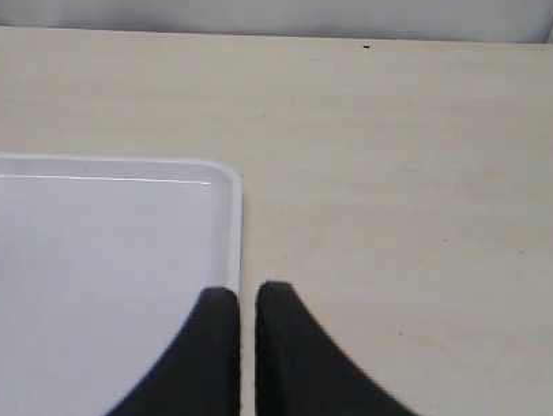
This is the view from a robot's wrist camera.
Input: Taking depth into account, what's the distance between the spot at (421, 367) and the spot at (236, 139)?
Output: approx 9.1 in
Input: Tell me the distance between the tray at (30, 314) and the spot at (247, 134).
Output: Close to 8.7 in.
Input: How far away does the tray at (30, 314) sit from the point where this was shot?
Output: Estimated at 14.5 in.
